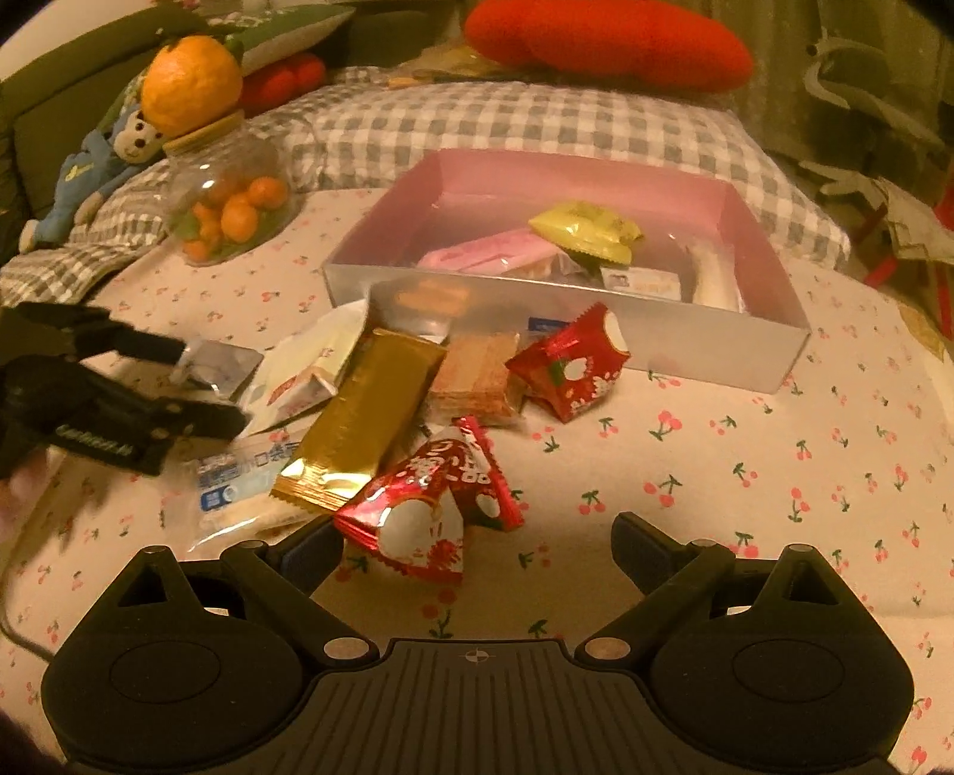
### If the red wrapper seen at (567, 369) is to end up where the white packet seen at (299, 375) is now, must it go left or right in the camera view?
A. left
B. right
A

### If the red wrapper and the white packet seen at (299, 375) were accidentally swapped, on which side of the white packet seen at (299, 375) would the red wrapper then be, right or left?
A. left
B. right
A

